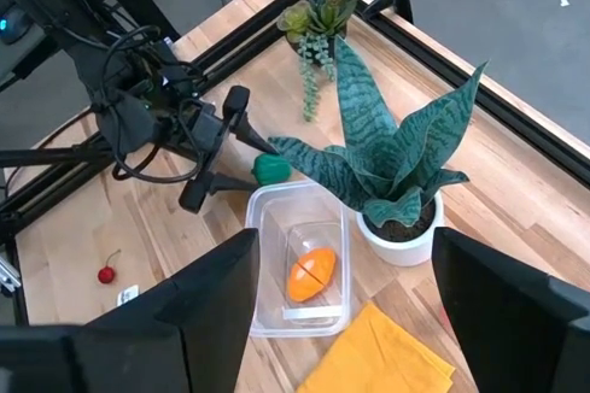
I'm curious how wide the orange toy fruit at (310, 271) is. In mm, please. A rough figure will do.

around 43 millimeters

Tell me the distance from the viewpoint to the white pot at (407, 253). In mm, please. A rough figure will do.

around 425 millimeters

Which of the two, the green plant at (401, 176) or the orange toy fruit at (310, 271), is further from the camera?

the orange toy fruit

how long the orange toy fruit at (310, 271) in real life
In mm, please. A rough figure will do.

around 76 millimeters

For the log: distance between the white pot at (407, 253) and the green plant at (401, 176), in mm? A rough figure will do.

around 118 millimeters

